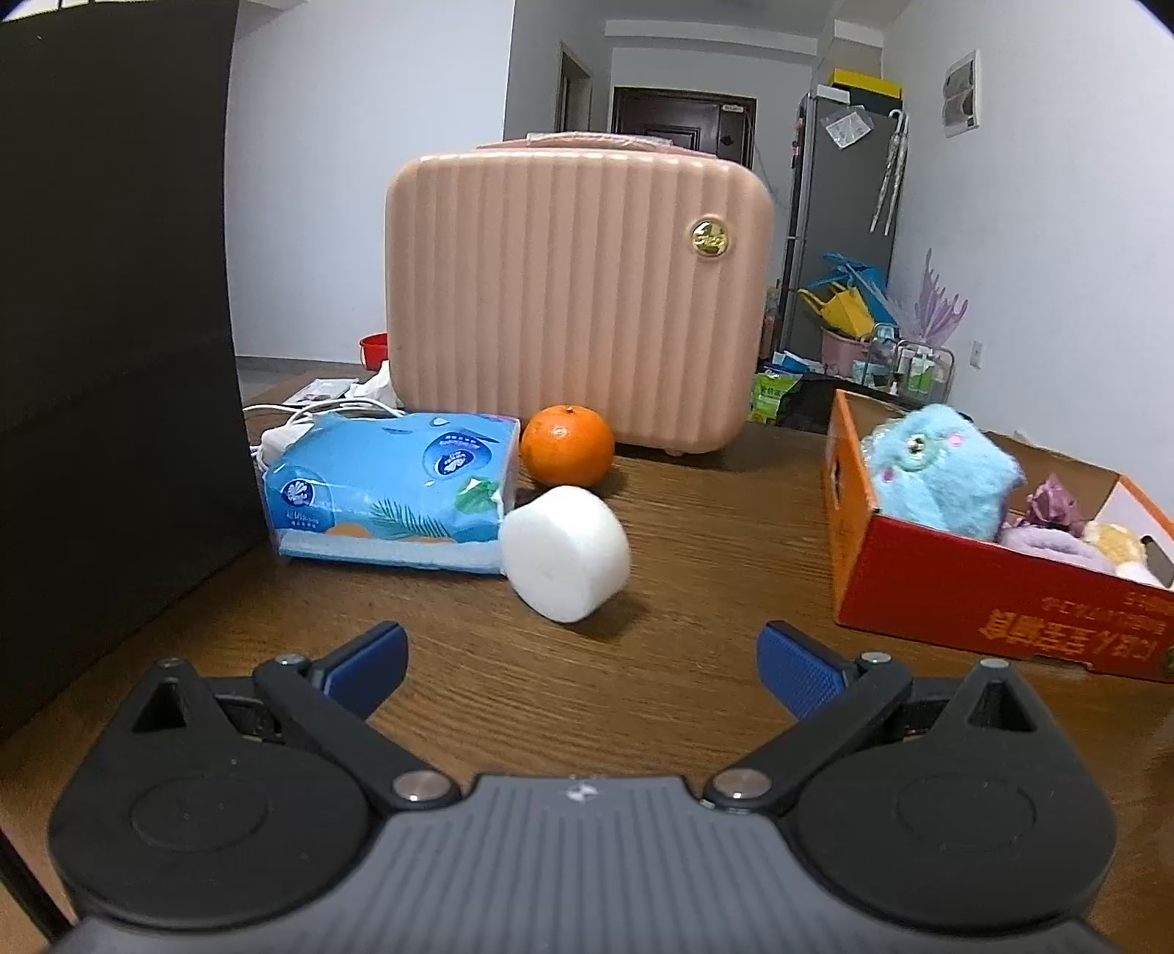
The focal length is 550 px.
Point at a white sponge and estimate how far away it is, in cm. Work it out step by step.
Position in the image: (564, 544)
Endpoints: (535, 500), (596, 608)
Apparent size = √((596 − 535)² + (608 − 500)²) = 124 px
Physical size ≈ 5.7 cm
Depth = focal length × physical size ÷ apparent size = 550 × 5.7 ÷ 124 = 25.3 cm
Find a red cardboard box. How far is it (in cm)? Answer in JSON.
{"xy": [910, 581], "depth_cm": 23.8}
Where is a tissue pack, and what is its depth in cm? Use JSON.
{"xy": [413, 488], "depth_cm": 27.2}
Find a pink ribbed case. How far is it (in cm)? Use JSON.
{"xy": [548, 273], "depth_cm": 37.9}
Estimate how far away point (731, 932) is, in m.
0.036
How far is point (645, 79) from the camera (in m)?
3.543
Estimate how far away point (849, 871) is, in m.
0.041
